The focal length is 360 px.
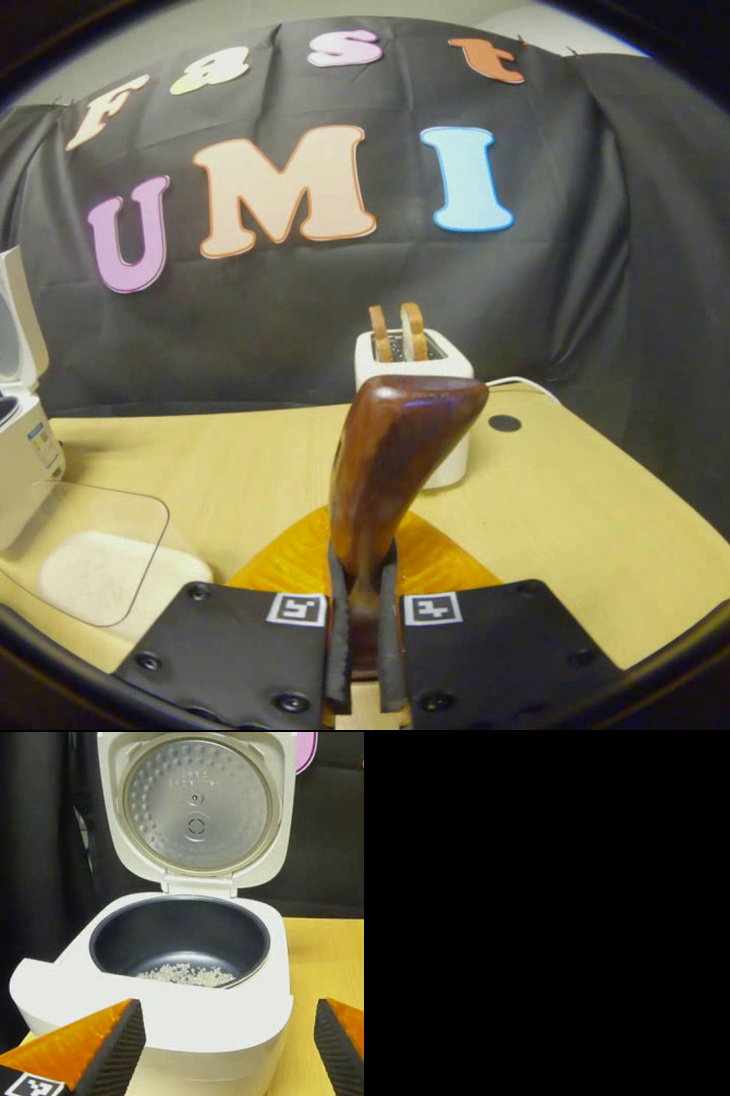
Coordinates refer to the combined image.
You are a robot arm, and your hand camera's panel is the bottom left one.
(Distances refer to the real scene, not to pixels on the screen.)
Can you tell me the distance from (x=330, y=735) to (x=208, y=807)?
0.399 m

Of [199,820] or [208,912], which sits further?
[208,912]

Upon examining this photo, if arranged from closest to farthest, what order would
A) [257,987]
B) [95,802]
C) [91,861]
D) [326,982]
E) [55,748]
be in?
[257,987], [326,982], [55,748], [95,802], [91,861]

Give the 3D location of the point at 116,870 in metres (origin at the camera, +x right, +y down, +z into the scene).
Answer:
(-0.161, -0.114, 0.828)

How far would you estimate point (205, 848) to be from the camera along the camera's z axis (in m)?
0.432

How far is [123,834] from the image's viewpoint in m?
0.442

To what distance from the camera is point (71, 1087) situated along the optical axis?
0.086 m

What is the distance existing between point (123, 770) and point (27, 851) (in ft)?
1.335

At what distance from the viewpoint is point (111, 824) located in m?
0.432

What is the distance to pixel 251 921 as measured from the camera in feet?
1.334

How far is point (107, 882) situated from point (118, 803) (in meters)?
0.456

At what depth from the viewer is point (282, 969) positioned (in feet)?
1.044

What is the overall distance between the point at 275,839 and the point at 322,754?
0.360m

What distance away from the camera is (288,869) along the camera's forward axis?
743 mm

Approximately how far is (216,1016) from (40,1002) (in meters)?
0.128

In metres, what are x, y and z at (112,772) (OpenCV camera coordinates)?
(-0.089, -0.189, 0.384)

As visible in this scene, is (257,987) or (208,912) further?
(208,912)

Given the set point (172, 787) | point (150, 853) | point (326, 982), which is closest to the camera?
point (172, 787)

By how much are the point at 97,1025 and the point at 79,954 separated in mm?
246

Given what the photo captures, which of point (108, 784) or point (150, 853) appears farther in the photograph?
point (150, 853)

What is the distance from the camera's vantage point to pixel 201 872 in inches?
17.83

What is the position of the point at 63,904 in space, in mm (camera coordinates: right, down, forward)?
(-284, -17, 806)

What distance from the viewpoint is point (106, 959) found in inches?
15.25
